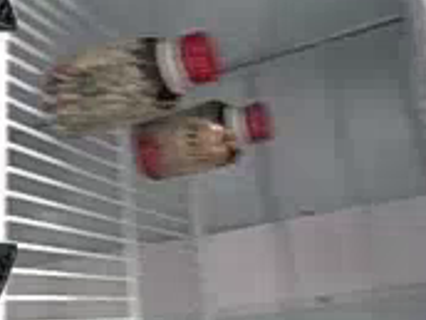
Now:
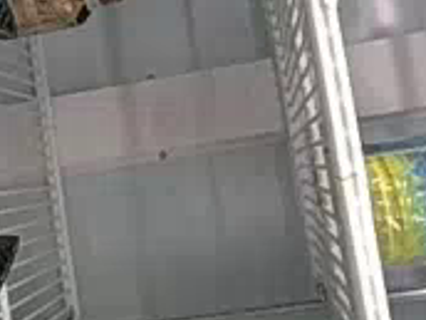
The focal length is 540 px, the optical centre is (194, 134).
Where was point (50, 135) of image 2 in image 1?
[204, 274]
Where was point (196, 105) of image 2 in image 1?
[357, 245]
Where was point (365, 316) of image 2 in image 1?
out of view
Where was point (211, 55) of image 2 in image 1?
[371, 190]
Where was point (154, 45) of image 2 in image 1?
[309, 181]
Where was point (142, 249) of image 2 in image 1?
out of view
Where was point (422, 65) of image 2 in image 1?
out of view
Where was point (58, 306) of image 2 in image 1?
out of view
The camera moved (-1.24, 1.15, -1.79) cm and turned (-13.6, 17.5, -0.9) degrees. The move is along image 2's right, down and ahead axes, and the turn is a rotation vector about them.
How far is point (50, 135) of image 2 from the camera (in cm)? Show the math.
Match in image 1: (204, 274)
Lens distortion: small
With the camera's turn undone = (204, 274) rotated by (13.6, -17.5, 0.9) degrees = (35, 144)
Disparity in x = 35 - 50 = -15 px
Pixels from centre = 35 - 194 = -159 px
Depth = (focal length * move right - pixels from centre * move ahead) / disparity = (540 * (-1.24) - (-159) * (-1.79)) / (-15) = (-669.6 - 284.61) / (-15) = -954.21 / (-15) = 63.6 cm
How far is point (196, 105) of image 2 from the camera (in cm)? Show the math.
Match in image 1: (357, 245)
Lens distortion: small
With the camera's turn undone = (357, 245) rotated by (13.6, -17.5, 0.9) degrees = (185, 114)
Disparity in x = 185 - 196 = -11 px
Pixels from centre = 185 - 194 = -9 px
Depth = (focal length * move right - pixels from centre * move ahead) / disparity = (540 * (-1.24) - (-9) * (-1.79)) / (-11) = (-669.6 - 16.11) / (-11) = -685.71 / (-11) = 62.3 cm
